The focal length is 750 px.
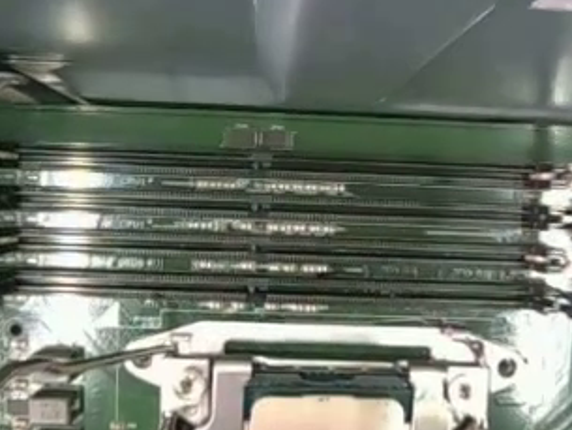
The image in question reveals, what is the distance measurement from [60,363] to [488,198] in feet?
0.38

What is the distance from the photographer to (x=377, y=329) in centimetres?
18.9

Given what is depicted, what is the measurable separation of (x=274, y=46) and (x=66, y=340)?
0.11m

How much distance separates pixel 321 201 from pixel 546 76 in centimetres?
7.1

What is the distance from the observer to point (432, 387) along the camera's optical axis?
7.28 inches

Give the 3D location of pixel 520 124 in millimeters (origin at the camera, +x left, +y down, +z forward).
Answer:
(-58, -22, 183)

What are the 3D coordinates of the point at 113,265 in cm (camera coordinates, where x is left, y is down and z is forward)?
(4.3, 1.3, 18.8)

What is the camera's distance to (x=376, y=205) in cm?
18.8

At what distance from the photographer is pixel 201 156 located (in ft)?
0.62

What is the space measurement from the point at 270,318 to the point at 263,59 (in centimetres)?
7.9

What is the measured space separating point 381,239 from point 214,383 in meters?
0.06

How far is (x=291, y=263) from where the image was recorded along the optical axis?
7.43 inches

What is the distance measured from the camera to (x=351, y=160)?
18.8 cm

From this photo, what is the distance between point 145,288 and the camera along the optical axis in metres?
0.19

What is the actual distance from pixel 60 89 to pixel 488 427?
13.8 centimetres

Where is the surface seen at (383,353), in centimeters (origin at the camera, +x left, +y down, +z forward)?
(-2.5, 3.6, 18.8)

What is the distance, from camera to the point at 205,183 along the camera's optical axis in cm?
18.8

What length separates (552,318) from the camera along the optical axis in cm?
19.2
